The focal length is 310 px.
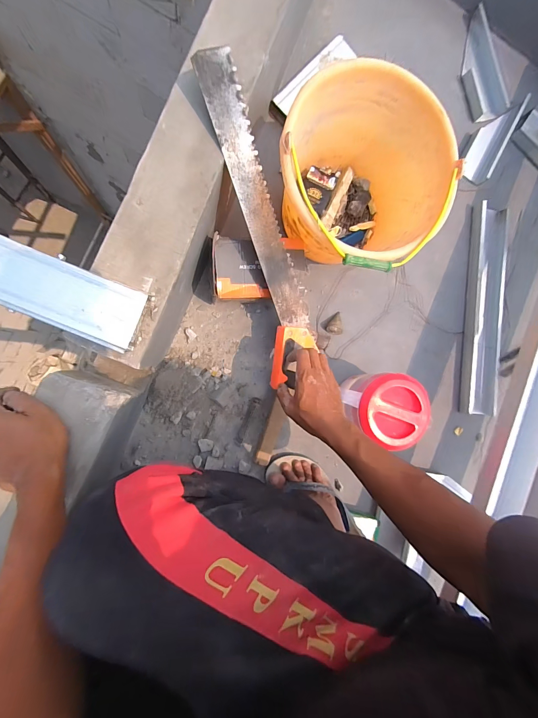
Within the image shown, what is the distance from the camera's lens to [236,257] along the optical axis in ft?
1.825

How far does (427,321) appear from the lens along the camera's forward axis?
0.758m

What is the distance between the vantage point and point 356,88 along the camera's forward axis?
513 millimetres

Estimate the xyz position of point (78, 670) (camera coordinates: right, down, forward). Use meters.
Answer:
(-0.151, 0.246, 0.246)

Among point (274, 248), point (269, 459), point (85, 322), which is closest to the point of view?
point (85, 322)

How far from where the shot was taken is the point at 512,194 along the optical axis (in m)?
0.784

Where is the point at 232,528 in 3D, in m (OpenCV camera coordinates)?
(-0.031, 0.142, 0.260)

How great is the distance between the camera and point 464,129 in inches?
30.02

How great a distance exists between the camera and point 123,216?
418 millimetres

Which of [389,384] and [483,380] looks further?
[483,380]

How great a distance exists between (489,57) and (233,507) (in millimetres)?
1142

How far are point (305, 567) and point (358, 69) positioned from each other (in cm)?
68.1

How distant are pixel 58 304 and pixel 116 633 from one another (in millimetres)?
331

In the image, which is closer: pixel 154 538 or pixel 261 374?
pixel 154 538

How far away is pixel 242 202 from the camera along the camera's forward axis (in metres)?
0.478

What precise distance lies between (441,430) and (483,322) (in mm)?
283

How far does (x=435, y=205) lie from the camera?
0.527 metres

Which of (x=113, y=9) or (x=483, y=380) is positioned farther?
(x=113, y=9)

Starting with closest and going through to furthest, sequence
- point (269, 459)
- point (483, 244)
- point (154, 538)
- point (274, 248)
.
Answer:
point (154, 538) < point (274, 248) < point (269, 459) < point (483, 244)

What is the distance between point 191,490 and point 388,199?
693 millimetres

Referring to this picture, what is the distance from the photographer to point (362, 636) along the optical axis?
290 mm

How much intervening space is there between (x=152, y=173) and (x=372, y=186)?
1.554 feet

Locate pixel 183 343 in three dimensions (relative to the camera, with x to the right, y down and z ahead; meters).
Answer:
(-0.177, -0.031, 0.638)
